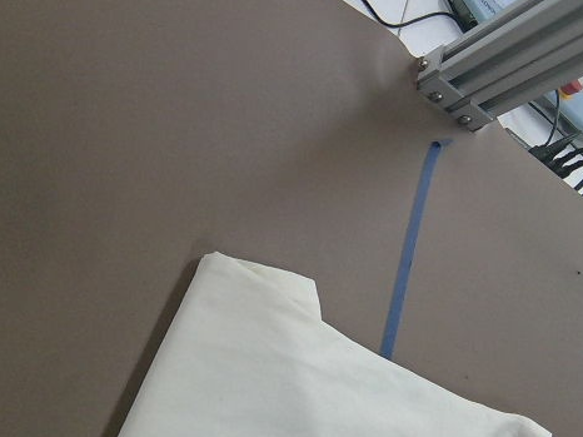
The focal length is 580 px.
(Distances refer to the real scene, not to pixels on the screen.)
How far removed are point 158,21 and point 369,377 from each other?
9.67 inches

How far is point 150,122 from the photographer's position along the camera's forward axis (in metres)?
0.32

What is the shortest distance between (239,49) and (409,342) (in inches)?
8.54

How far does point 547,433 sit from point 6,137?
0.41 m

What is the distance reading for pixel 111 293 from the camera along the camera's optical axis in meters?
0.28

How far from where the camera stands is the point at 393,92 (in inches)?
17.09

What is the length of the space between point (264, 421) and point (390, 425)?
3.53 inches

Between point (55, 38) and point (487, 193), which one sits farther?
point (487, 193)

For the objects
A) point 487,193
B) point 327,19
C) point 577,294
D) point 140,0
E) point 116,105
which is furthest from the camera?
point 577,294

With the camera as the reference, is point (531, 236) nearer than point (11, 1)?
No

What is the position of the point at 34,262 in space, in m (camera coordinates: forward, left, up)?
(0.267, 0.119, -0.020)

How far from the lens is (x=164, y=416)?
27.9cm

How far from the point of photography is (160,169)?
315 millimetres

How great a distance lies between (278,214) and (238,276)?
0.159ft

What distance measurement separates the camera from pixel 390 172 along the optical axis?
411 mm

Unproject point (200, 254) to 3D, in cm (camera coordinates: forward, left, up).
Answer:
(31.4, 4.9, -2.0)

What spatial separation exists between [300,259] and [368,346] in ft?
0.23

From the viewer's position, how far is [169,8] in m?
0.34

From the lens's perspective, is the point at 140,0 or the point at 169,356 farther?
the point at 140,0

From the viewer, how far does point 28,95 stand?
0.29 metres

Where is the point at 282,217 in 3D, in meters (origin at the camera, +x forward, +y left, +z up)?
(0.350, 0.006, 0.001)

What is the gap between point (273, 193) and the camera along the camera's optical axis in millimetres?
352

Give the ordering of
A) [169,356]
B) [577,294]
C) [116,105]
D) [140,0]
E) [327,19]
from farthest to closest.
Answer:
[577,294] > [327,19] > [140,0] > [116,105] > [169,356]
